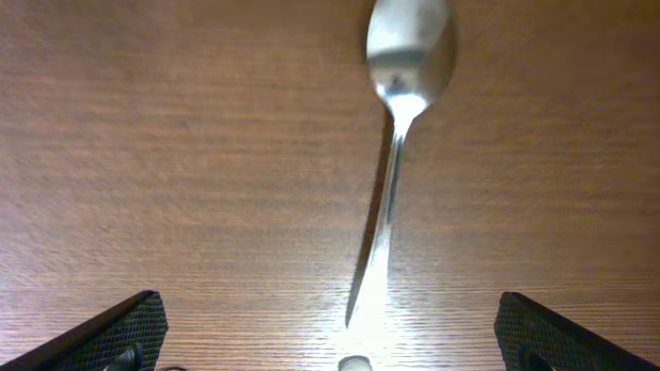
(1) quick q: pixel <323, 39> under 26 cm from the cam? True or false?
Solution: true
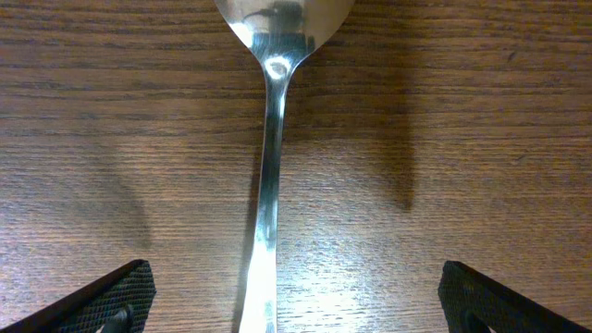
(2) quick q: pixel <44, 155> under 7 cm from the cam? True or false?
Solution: false
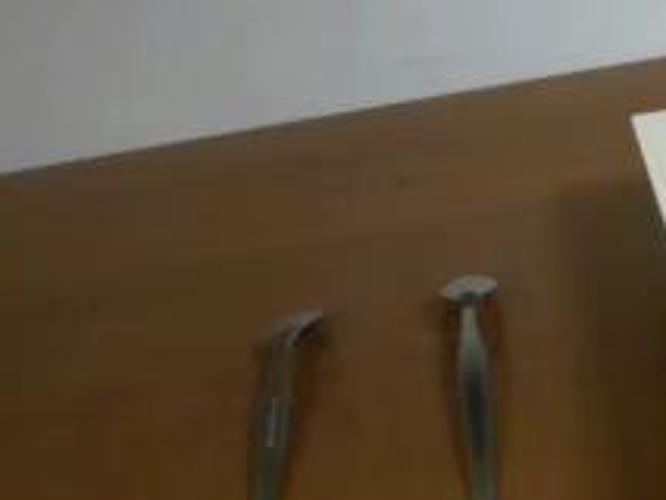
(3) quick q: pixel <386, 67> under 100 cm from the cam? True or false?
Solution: true
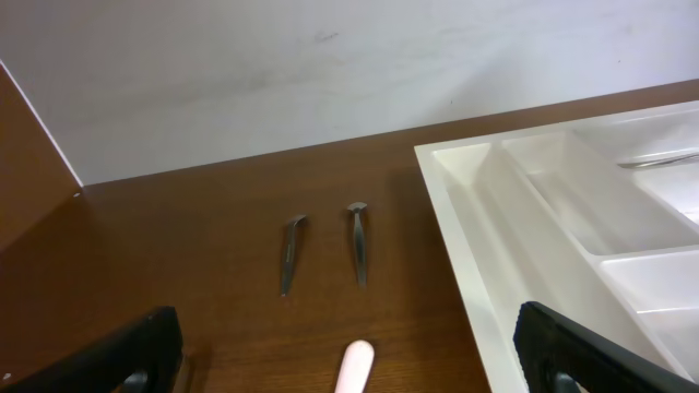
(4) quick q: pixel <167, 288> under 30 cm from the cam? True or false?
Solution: false
